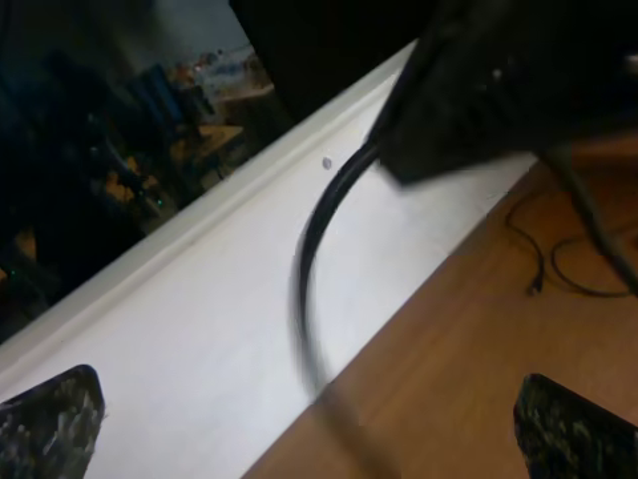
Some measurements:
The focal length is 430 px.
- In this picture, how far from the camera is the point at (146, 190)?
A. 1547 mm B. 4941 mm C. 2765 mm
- C. 2765 mm
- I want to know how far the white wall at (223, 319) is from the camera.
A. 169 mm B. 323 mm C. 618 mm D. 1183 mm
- C. 618 mm
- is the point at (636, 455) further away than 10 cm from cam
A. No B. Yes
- A. No
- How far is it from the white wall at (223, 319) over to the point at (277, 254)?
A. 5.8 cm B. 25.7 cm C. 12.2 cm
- C. 12.2 cm
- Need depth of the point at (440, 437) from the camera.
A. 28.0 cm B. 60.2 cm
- B. 60.2 cm
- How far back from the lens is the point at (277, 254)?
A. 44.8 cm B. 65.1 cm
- B. 65.1 cm
